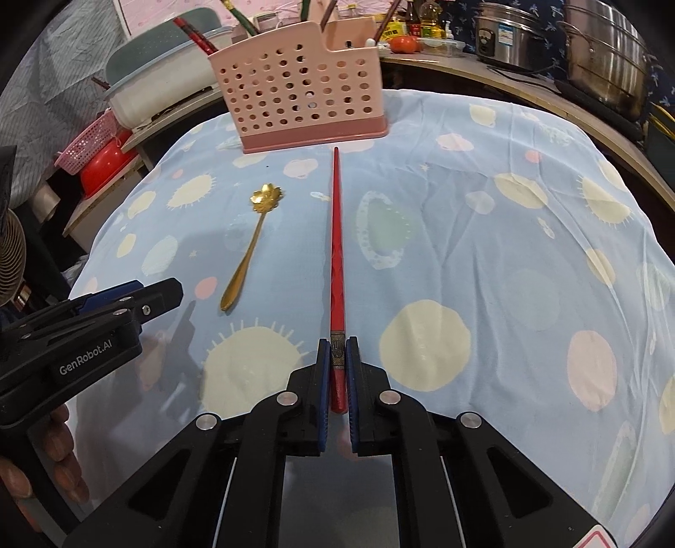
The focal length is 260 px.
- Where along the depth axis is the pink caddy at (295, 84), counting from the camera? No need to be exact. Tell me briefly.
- 21 centimetres or so.
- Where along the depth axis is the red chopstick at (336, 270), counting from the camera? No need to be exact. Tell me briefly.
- 15 centimetres or so.
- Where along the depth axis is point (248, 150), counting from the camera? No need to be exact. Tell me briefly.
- 29 centimetres or so.
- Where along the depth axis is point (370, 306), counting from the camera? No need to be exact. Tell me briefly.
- 14 centimetres or so.
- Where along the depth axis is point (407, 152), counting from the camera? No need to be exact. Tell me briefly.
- 23 centimetres or so.
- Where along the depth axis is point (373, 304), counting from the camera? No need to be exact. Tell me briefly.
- 14 centimetres or so.
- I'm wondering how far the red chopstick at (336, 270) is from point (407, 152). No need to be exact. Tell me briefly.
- It's about 16 centimetres.
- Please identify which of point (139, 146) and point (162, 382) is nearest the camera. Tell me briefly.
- Closer: point (162, 382)
